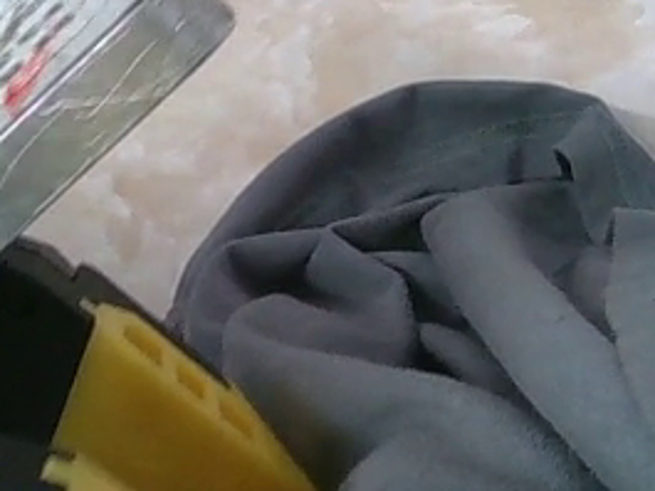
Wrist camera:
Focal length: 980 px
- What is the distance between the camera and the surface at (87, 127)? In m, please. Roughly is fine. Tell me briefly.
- About 0.11 meters from the camera.
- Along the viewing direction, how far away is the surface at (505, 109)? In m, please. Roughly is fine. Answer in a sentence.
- Its depth is about 0.31 meters.
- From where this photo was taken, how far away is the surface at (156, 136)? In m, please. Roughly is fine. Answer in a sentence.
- It's about 0.42 meters away.
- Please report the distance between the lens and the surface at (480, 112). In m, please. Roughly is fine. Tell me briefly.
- Approximately 0.32 meters.
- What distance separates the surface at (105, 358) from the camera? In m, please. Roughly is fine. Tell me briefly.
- Roughly 0.16 meters from the viewpoint.
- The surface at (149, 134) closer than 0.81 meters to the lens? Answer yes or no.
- Yes
